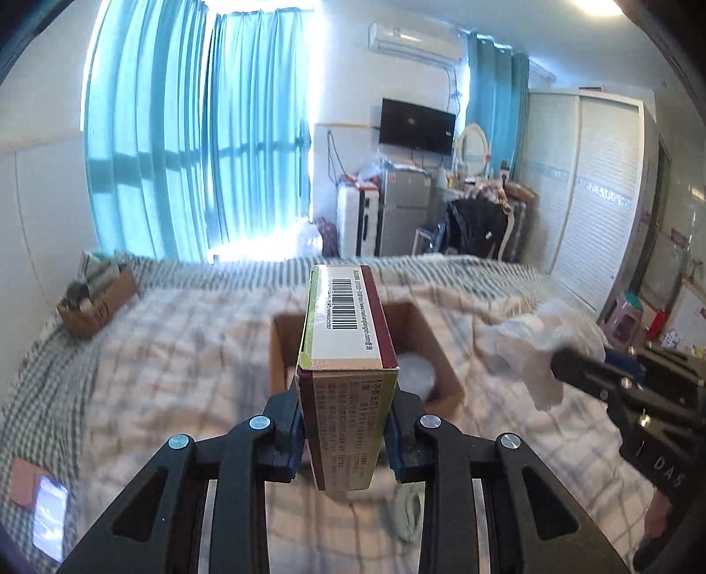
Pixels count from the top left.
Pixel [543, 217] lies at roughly 2074mm from the camera.
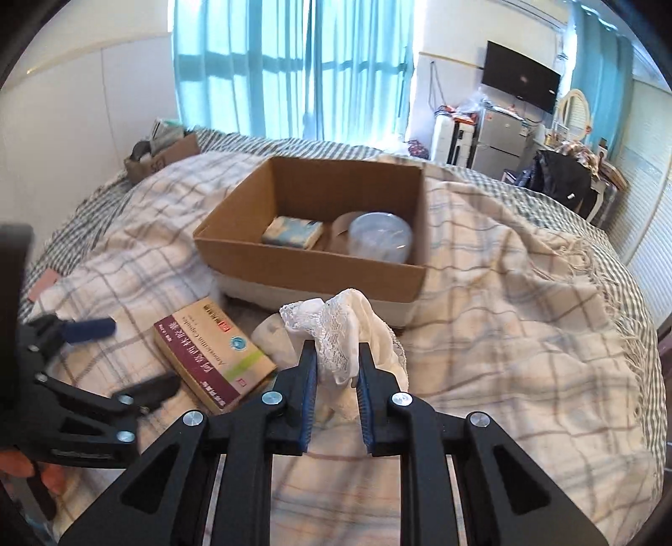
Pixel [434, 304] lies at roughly 281mm from the camera.
